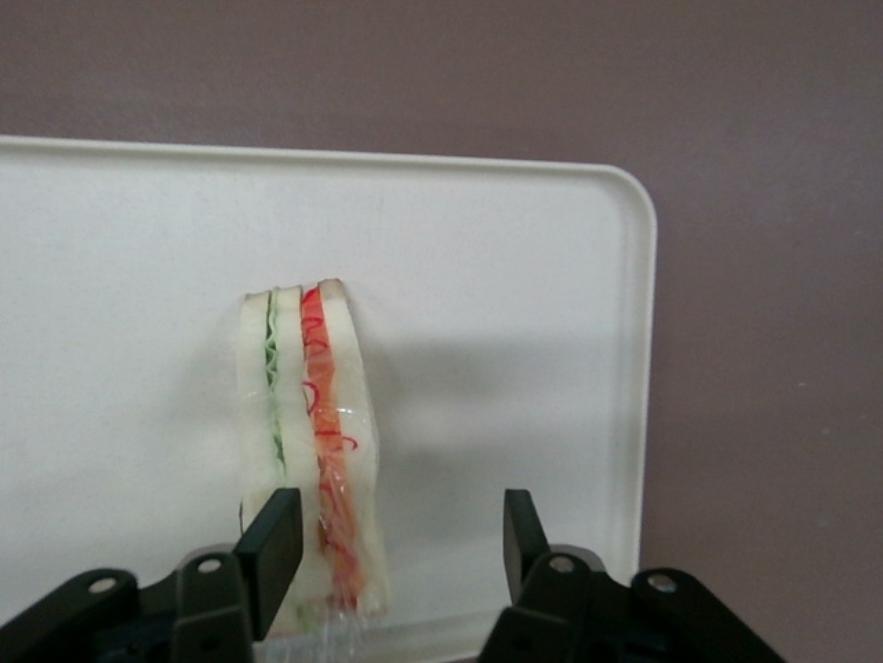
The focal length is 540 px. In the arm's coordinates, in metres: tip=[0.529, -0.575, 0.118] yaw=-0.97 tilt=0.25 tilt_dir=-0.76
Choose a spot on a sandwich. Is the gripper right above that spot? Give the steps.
Sandwich: at (311, 444)
Where the gripper would land: (382, 457)
Offset right in the picture ~ -0.027 m
Offset up in the picture ~ 0.007 m
Picture right, in the arm's axes = (cos(yaw), sin(yaw)) = (cos(-0.97), sin(-0.97)) = (0.565, -0.825)
Picture up, in the arm's axes = (-sin(yaw), cos(yaw)) = (0.825, 0.565)
Move = offset right * picture right + offset up * picture up = -0.027 * (0.565, -0.825) + 0.007 * (0.825, 0.565) = (-0.009, 0.026) m
Goal = tip + move = (0.529, -0.575) + (-0.009, 0.026) = (0.520, -0.549) m
Length of the move = sqrt((-0.009)**2 + 0.026**2) = 0.028 m
Lined up (within 0.02 m)? 0.028 >= 0.02, so no
